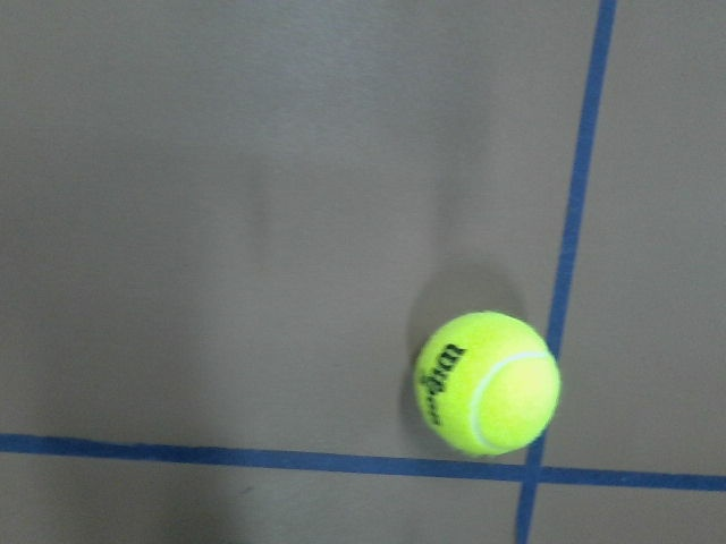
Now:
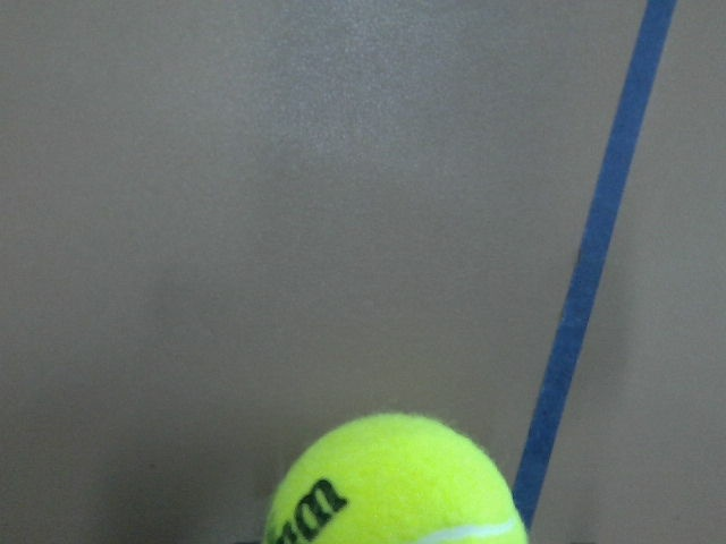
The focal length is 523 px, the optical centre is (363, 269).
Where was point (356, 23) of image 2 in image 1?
[373, 89]
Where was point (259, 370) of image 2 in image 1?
[337, 315]
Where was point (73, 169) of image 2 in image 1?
[210, 204]
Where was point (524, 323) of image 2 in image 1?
[500, 266]
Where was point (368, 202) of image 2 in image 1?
[393, 202]
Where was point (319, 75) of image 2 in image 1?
[353, 126]
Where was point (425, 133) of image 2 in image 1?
[424, 153]
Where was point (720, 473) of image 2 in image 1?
[637, 348]
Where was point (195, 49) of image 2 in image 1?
[275, 119]
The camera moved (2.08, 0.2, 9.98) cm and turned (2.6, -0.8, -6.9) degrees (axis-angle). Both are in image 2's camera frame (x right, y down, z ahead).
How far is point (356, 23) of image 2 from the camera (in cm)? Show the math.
Match in image 1: (373, 89)
Lens distortion: small
With the camera's turn undone = (373, 89) rotated by (-2.6, 0.8, 6.9) degrees = (400, 118)
Shift in y = 118 - 23 = 95 px
Pixels from centre = 118 - 269 = -151 px
Depth = (focal length * move down - pixels from centre * move ahead) / shift = (523 * 0.2 - (-151) * 9.98) / 95 = (104.6 - (-1506.98)) / 95 = 1611.58 / 95 = 17.0 cm
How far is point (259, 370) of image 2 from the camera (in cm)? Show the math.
Match in image 1: (337, 315)
Lens distortion: small
With the camera's turn undone = (337, 315) rotated by (-2.6, 0.8, 6.9) degrees = (337, 336)
Shift in x = 337 - 259 = 78 px
Pixels from centre = 337 - 363 = -26 px
Depth = (focal length * move right - pixels from centre * move ahead) / shift = (523 * 2.08 - (-26) * 9.98) / 78 = (1087.84 - (-259.48)) / 78 = 1347.32 / 78 = 17.3 cm
